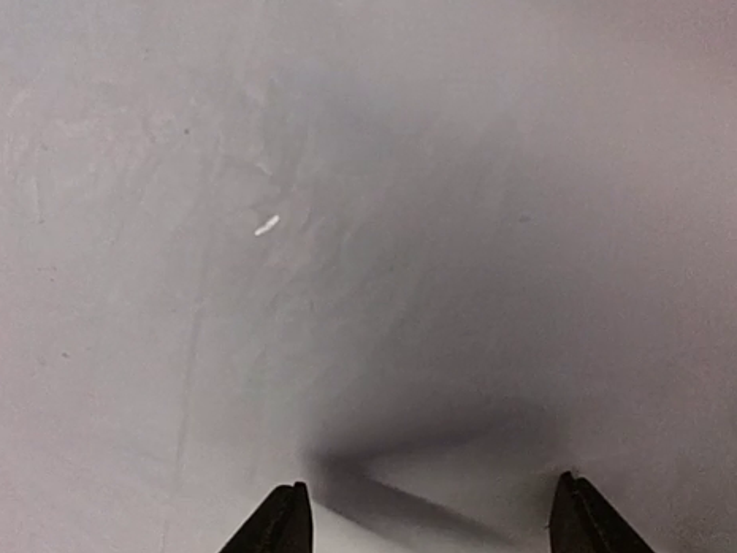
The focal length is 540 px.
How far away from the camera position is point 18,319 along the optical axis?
0.388 ft

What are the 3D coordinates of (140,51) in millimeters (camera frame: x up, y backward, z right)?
(43, -94, -46)

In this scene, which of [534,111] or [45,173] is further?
[45,173]

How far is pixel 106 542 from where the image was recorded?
0.429ft

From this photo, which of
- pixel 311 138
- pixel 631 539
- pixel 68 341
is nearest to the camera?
pixel 631 539

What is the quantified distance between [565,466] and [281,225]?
2.69 inches

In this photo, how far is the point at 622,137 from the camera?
0.077 m

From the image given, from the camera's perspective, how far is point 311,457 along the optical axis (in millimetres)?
105

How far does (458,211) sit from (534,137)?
1.7cm

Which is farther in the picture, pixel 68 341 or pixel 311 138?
pixel 68 341

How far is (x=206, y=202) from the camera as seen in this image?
0.319 ft

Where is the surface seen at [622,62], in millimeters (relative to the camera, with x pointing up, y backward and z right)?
(34, -74, 40)

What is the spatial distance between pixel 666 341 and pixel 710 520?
1.75 inches

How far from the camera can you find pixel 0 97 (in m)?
0.105

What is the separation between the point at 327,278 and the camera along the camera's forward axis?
0.095 meters

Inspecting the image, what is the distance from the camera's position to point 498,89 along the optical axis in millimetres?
80

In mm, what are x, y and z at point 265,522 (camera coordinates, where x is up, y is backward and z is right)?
(-41, -83, -18)

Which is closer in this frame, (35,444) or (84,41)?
(84,41)

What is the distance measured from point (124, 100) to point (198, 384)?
0.194ft

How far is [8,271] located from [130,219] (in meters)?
0.046

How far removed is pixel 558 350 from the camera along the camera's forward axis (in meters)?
0.088

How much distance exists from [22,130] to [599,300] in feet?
0.415

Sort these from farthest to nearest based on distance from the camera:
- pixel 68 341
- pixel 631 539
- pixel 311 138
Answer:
pixel 68 341
pixel 311 138
pixel 631 539
